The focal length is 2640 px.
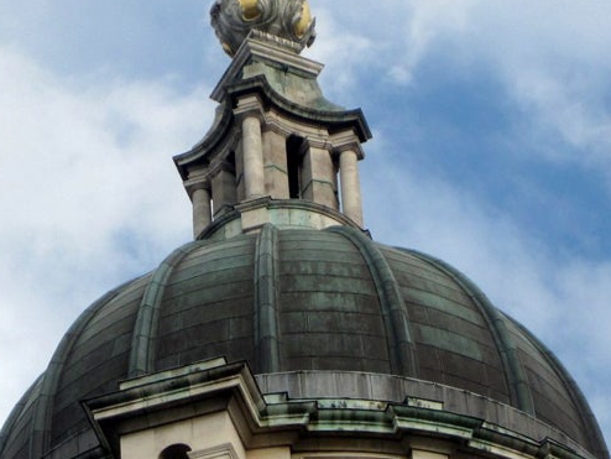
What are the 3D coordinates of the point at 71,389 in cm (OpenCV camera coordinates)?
(-452, 307, 5081)

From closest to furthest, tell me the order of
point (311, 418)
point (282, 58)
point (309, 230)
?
1. point (311, 418)
2. point (309, 230)
3. point (282, 58)

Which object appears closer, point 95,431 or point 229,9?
point 95,431

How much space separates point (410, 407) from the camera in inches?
1826

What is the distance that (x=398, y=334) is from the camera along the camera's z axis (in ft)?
162

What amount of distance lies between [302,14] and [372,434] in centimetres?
2108

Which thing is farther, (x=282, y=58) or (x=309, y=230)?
(x=282, y=58)

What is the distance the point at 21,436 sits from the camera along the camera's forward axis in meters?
51.3

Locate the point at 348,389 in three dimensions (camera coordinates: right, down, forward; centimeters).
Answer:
(77, 288, 4762)

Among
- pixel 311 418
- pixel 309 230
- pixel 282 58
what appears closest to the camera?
pixel 311 418

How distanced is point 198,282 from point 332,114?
37.4ft

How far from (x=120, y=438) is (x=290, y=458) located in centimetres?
300

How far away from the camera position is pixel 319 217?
58045 millimetres

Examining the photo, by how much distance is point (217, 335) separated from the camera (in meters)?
49.6

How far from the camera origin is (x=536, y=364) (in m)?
51.5

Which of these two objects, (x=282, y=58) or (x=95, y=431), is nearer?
(x=95, y=431)

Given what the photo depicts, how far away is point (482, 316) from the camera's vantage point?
5174cm

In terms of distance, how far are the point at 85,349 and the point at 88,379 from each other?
127 centimetres

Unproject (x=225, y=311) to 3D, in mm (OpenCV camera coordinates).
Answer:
(-1514, 1550, 50094)

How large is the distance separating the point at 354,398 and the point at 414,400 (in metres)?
1.12

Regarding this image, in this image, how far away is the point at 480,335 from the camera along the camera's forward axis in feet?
167

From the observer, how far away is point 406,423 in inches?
1824

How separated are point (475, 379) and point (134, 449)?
761 centimetres
